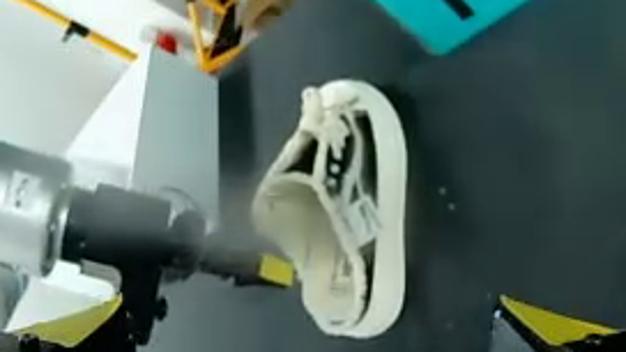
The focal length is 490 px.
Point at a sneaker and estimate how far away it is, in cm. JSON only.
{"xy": [330, 196], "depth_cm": 38.8}
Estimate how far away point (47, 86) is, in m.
1.94
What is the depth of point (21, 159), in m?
0.32
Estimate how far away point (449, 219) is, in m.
0.40
